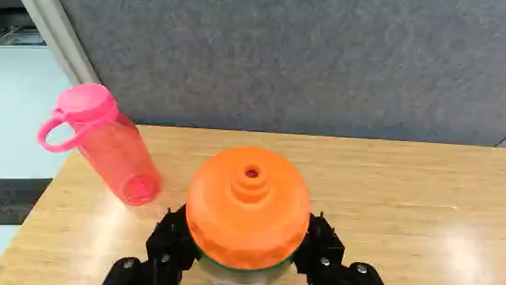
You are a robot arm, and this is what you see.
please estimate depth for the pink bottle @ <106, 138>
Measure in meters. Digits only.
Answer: 0.231
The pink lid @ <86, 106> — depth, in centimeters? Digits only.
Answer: 20.7
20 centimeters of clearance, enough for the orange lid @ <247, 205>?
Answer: Yep
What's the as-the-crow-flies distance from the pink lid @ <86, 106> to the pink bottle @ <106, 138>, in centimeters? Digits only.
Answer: 3.7
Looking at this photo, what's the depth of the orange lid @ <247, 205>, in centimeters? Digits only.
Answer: 10.4
